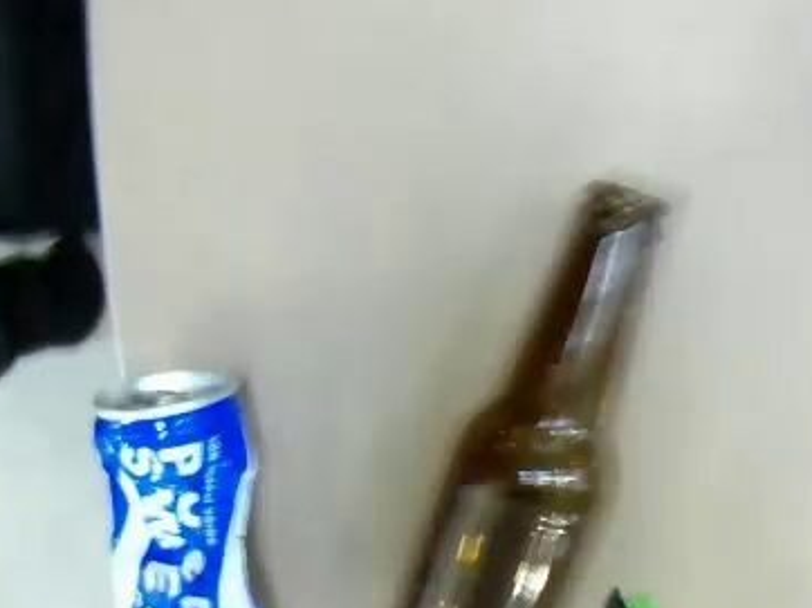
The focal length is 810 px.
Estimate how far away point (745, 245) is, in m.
0.241
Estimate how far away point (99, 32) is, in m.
0.272
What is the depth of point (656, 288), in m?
0.252
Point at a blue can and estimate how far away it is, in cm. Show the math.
Pixel: (185, 577)
Edge pixels: (113, 560), (251, 542)
Apparent span = √((251 - 113)² + (560 - 542)²) = 139 px
Physical span ≈ 5.0 cm
Depth = focal length × physical span / apparent span = 810 × 5.0 / 139 = 29.1 cm
